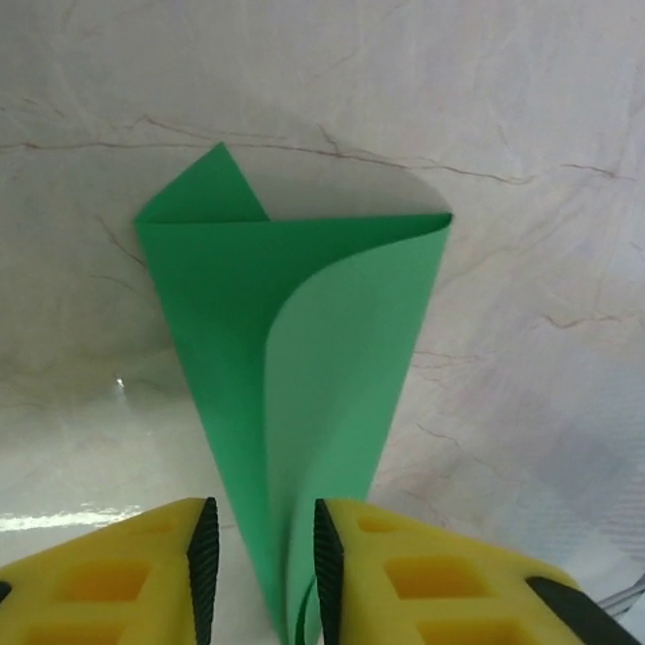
| the green paper @ (293, 316) offset from fingertips along pointing direction | 3cm |
